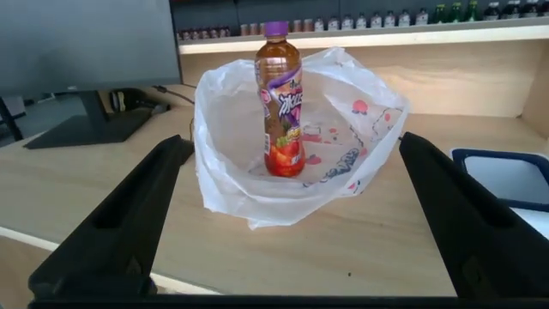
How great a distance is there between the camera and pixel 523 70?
52.4cm

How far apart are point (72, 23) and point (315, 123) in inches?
22.52

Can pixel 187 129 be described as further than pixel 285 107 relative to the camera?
Yes

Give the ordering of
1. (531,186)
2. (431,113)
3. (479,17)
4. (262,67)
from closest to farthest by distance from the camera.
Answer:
(531,186)
(262,67)
(431,113)
(479,17)

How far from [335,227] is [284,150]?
138 millimetres

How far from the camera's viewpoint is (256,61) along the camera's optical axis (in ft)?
1.254

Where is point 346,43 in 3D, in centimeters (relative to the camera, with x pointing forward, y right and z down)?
(52.1, 13.5, -20.6)

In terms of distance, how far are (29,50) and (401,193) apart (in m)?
0.824

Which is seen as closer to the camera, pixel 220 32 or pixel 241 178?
pixel 241 178

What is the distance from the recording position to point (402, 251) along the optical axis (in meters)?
0.305

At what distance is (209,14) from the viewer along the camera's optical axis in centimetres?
207.8

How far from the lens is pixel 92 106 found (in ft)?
2.280

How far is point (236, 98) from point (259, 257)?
0.285 m

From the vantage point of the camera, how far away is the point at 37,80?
2.154 feet

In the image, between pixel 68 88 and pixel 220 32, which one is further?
pixel 220 32

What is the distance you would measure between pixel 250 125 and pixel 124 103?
1.544 feet

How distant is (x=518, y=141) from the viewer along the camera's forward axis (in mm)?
484

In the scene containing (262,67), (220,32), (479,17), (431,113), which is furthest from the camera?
(220,32)

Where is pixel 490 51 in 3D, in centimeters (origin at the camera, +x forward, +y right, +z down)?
(52.4, 40.3, -19.2)

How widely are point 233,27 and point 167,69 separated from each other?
1660 mm

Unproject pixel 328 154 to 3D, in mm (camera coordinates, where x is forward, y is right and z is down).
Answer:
(496, 97, -1)

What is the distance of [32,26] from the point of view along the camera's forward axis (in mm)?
623

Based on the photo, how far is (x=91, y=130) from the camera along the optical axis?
0.684 m
